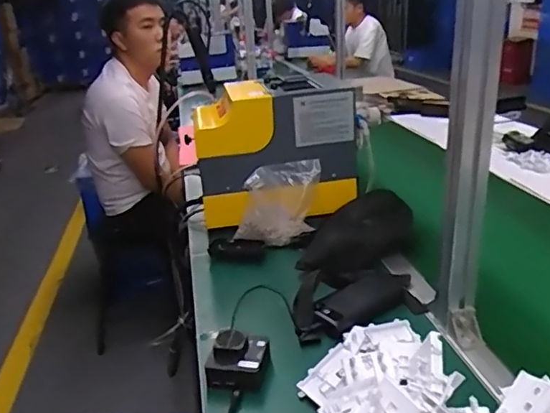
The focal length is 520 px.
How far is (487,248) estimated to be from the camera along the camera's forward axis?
105.9cm

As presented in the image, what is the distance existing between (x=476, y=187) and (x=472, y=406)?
26.7 cm

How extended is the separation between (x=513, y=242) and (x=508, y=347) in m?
0.210

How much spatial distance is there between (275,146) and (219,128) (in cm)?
11.4

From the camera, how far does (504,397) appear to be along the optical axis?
0.592m

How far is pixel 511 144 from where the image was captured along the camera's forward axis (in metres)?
1.476

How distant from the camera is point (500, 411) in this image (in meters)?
0.579

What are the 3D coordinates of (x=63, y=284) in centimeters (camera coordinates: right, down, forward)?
(-86.1, 31.5, 209.7)

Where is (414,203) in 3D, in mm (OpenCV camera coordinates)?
(582, -12, 2220)

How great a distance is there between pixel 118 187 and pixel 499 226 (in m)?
1.101

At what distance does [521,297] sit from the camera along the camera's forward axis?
3.454 ft

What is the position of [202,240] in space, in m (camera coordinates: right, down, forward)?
(-0.155, 0.072, 1.112)

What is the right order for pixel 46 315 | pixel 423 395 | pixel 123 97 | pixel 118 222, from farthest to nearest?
pixel 46 315
pixel 118 222
pixel 123 97
pixel 423 395

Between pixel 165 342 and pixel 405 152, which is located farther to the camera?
pixel 405 152

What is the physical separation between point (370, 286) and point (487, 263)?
359mm

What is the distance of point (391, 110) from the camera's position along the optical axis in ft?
6.665

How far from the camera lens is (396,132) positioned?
2039 mm

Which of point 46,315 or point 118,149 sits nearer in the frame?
point 118,149

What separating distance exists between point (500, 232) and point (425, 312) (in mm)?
338

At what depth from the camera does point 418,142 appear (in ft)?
6.849

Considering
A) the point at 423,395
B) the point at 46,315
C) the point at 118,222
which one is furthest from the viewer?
the point at 46,315

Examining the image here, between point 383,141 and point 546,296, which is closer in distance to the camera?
point 546,296

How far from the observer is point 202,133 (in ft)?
3.321
